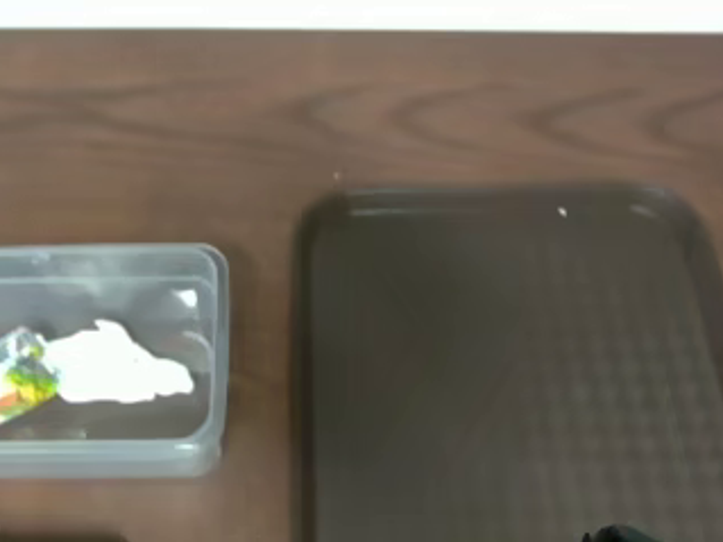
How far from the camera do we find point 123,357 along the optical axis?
492 millimetres

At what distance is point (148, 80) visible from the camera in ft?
2.120

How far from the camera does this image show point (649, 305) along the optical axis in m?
0.563

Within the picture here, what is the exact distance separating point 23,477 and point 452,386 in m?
0.300

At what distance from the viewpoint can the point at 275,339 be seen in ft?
1.736

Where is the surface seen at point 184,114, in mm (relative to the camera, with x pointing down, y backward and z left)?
(-136, -629, 154)

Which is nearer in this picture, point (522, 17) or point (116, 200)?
point (116, 200)

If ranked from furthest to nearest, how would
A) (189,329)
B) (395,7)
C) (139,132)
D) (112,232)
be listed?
(395,7) → (139,132) → (112,232) → (189,329)

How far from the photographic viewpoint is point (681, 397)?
1.737 ft

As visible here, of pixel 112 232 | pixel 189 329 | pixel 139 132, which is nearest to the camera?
pixel 189 329

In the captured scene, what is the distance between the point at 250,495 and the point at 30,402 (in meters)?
0.161

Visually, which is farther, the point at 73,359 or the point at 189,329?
the point at 189,329

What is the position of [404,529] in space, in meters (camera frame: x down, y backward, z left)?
(0.164, -0.471, -0.026)

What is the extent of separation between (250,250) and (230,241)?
0.060ft

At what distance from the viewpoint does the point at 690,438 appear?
515 mm

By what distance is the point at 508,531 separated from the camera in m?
0.476

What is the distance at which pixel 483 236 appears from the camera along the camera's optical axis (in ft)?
1.912

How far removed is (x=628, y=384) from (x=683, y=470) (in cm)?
6.3

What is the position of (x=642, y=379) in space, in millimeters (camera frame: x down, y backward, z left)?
(75, -534, -186)

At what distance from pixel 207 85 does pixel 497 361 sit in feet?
1.123

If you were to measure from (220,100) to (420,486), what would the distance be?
36.3 cm

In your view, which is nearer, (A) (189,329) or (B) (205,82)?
(A) (189,329)

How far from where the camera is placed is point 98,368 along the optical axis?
48.6 cm
